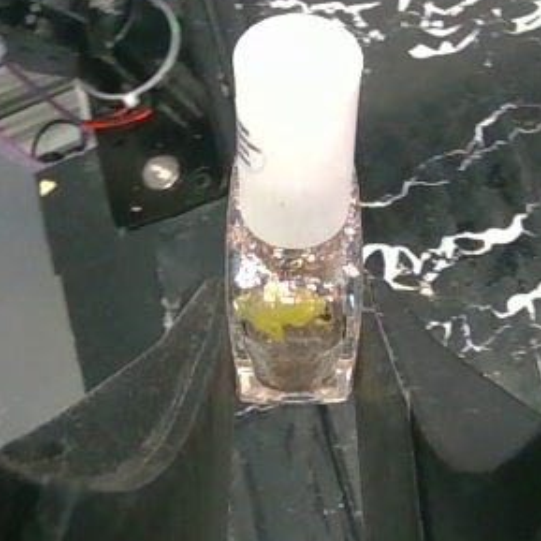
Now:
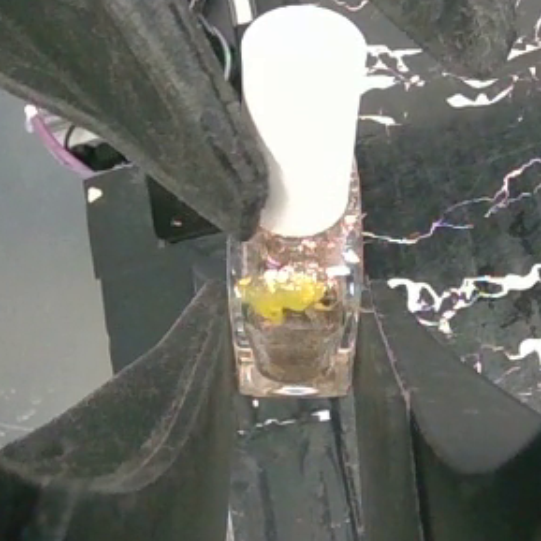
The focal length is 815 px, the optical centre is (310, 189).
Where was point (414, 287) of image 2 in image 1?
[391, 251]
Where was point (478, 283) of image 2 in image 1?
[458, 241]
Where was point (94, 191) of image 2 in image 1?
[47, 184]
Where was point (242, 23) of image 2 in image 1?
out of view
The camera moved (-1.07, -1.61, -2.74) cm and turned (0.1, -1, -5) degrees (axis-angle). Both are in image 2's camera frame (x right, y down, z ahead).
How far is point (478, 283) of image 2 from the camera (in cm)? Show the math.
Match in image 1: (458, 241)
Lens distortion: small
Corrected for the turn = (458, 241) rotated by (-0.1, 1, 5) degrees = (468, 256)
Disparity in y = 256 - 283 = -27 px
Pixels from centre = 256 - 189 = 67 px
Depth = (focal length · move down - pixels from centre · move ahead) / disparity = (815 · (-1.61) - 67 · (-2.74)) / (-27) = (-1312.15 - (-183.58)) / (-27) = -1128.57 / (-27) = 41.8 cm
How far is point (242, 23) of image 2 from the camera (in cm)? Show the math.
Match in image 1: out of view, so can't triangulate
Estimated depth ≈ 50.5 cm
